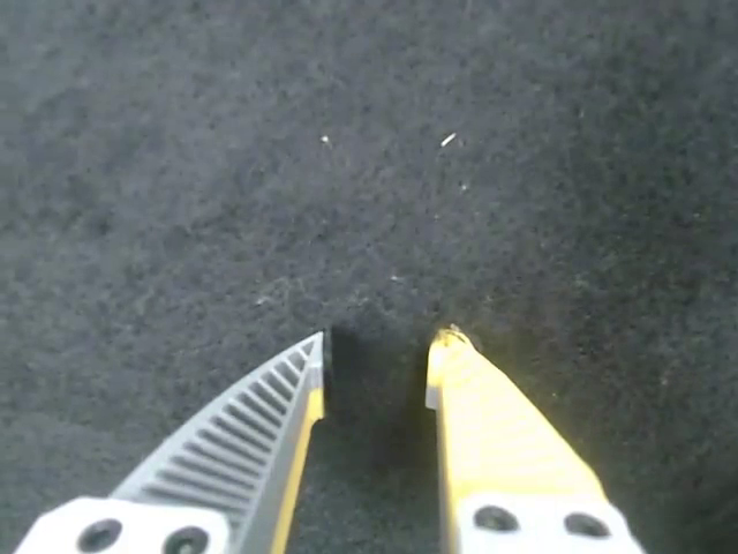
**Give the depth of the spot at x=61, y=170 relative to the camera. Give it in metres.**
0.113

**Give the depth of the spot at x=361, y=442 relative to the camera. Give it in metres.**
0.133

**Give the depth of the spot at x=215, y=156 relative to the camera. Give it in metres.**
0.111

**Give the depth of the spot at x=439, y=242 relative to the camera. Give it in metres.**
0.116

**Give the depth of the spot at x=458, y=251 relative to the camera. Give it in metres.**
0.117

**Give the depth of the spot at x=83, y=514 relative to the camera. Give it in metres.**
0.071

